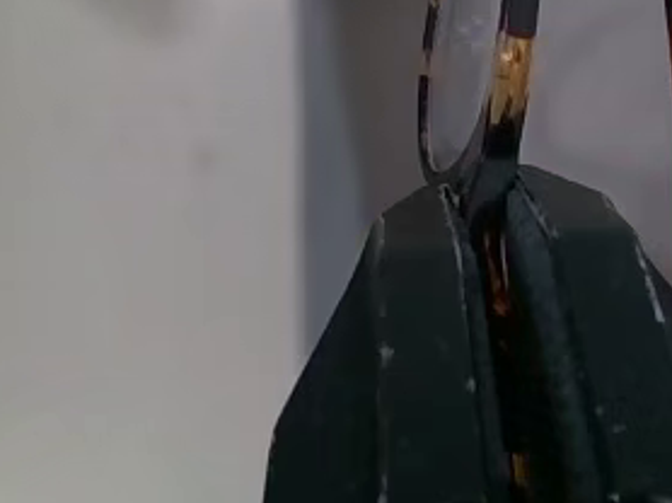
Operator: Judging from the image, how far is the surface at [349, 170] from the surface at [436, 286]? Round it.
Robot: approx. 9 cm
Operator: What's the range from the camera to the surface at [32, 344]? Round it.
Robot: approx. 16 cm
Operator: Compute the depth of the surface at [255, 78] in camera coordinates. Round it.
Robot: approx. 17 cm
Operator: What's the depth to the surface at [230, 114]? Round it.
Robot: approx. 17 cm
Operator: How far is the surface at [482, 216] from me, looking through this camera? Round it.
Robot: approx. 9 cm
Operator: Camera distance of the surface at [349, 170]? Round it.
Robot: approx. 16 cm
